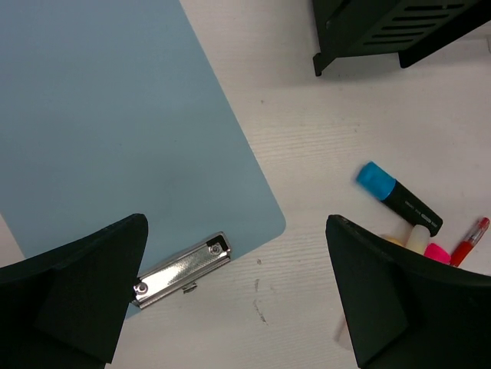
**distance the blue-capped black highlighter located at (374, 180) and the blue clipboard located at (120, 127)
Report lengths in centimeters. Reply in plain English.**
The segment joining the blue-capped black highlighter located at (374, 180) and the blue clipboard located at (120, 127) has a length of 24.3 cm.

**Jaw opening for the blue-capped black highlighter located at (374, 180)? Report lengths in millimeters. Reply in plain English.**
For the blue-capped black highlighter located at (374, 180), the width is 24 mm.

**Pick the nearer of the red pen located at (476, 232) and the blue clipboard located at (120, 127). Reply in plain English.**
Between the red pen located at (476, 232) and the blue clipboard located at (120, 127), the lens is nearest to the blue clipboard.

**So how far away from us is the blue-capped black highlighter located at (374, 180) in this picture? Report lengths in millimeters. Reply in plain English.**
The z-distance from the camera to the blue-capped black highlighter located at (374, 180) is 291 mm.

